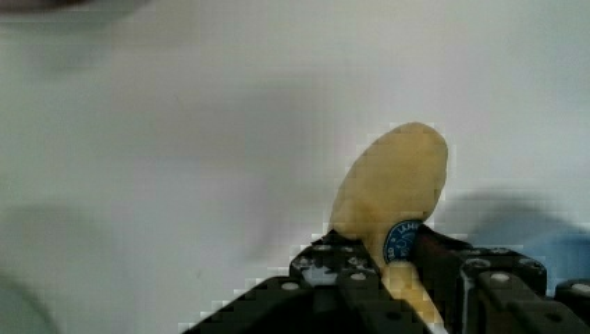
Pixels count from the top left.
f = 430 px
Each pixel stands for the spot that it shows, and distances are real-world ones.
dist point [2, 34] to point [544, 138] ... 0.348 m
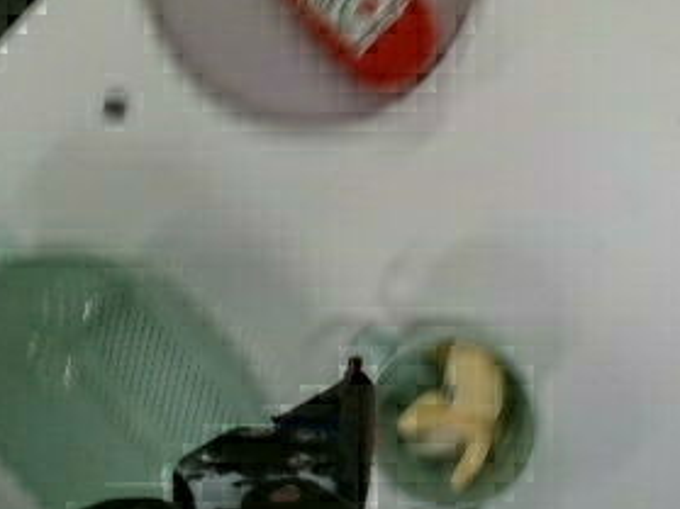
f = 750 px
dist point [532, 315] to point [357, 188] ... 0.151 m
